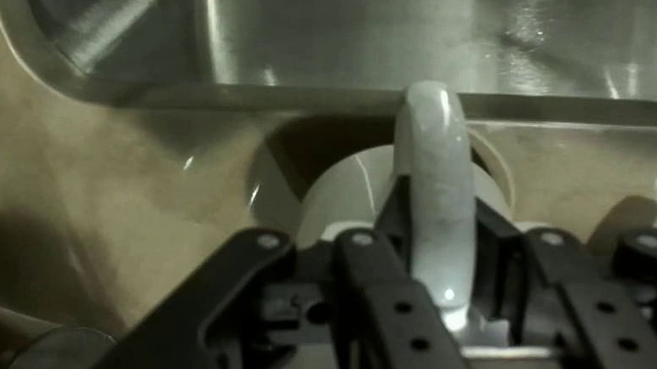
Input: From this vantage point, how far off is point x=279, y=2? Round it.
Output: The camera is 0.38 m from point x=279, y=2.
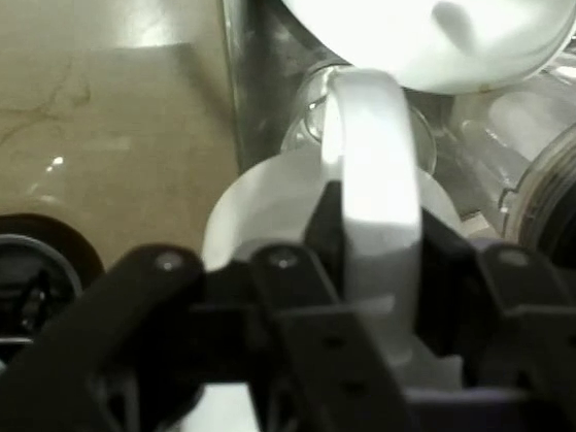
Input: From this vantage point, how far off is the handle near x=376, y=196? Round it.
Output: The camera is 0.15 m from the handle near x=376, y=196.
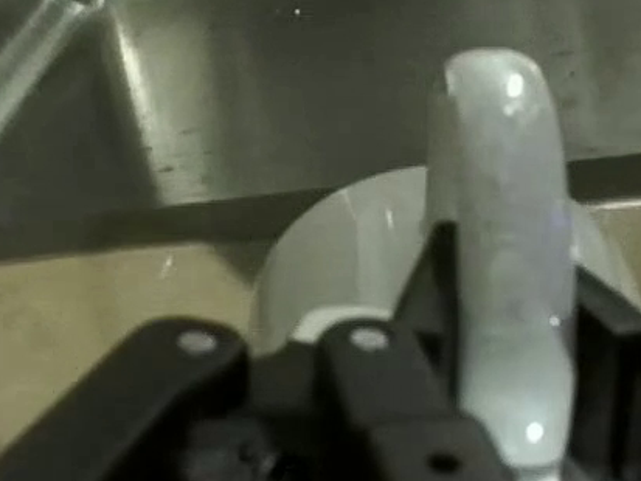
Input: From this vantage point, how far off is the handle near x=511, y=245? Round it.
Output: The camera is 0.14 m from the handle near x=511, y=245.
